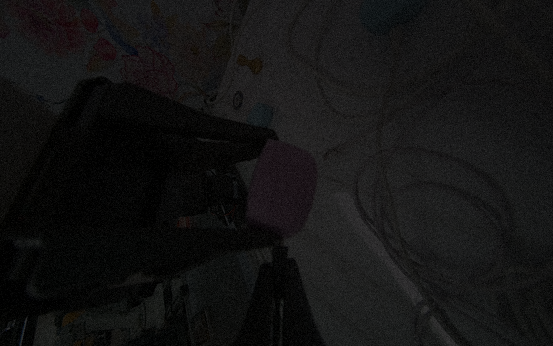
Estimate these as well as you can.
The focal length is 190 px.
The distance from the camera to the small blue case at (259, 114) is 13.6 inches.
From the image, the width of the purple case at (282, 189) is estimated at 1.1 inches.
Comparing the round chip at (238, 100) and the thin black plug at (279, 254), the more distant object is the round chip.
